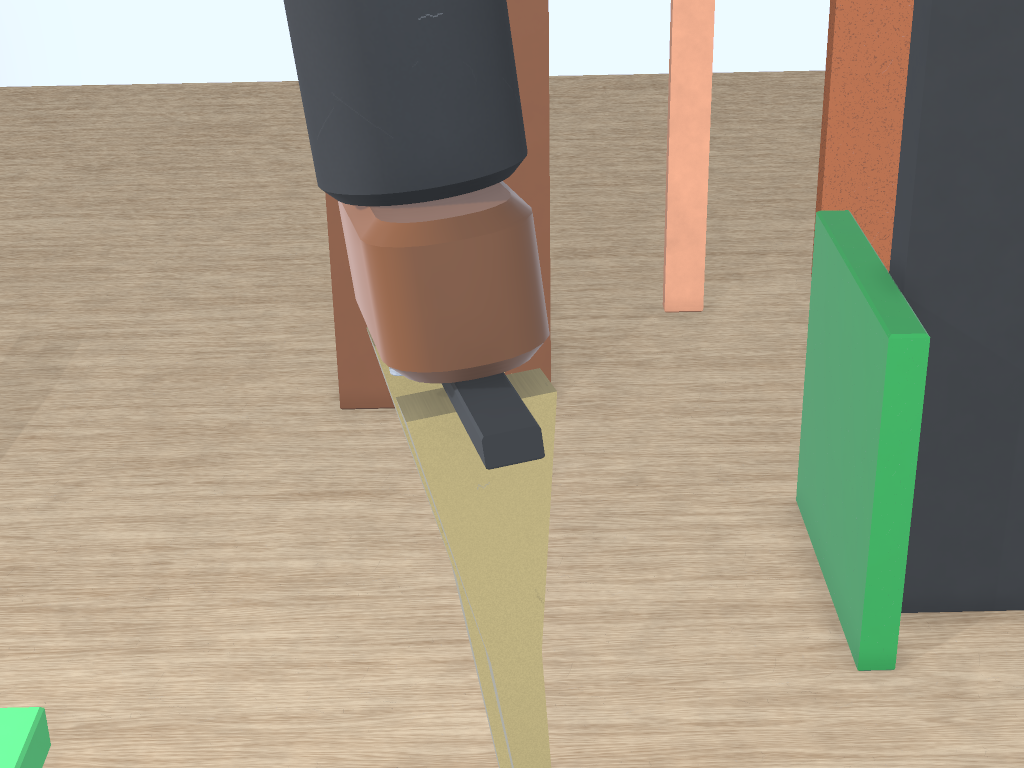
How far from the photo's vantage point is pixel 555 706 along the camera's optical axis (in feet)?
6.915

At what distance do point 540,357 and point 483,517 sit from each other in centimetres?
258.6

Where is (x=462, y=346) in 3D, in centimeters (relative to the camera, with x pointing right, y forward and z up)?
(-0.9, 28.3, 0.7)

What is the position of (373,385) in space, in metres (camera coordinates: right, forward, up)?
(-0.255, 2.905, -0.003)

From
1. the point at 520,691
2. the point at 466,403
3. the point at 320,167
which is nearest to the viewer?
the point at 466,403

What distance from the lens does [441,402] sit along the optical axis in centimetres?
29.7

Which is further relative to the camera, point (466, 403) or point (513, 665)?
point (513, 665)

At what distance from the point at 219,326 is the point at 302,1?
3063mm

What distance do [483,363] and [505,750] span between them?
4.97 inches

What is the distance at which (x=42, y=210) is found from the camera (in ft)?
13.076

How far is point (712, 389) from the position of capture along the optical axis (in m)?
2.981

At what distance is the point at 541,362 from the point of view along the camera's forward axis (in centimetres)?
289.1

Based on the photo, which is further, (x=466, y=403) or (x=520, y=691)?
(x=520, y=691)

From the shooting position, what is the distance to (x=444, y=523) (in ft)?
0.987

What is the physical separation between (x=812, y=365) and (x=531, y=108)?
66.6 centimetres

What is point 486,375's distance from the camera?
288 mm

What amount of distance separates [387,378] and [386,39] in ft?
0.275

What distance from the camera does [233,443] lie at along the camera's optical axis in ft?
9.228

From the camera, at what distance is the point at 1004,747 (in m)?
2.015

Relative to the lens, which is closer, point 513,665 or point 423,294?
point 423,294

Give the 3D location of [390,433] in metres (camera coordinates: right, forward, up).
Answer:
(-0.218, 2.838, -0.089)

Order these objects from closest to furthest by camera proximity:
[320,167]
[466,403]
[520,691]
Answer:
[466,403], [320,167], [520,691]

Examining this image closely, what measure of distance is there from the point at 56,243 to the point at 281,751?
2.068 meters
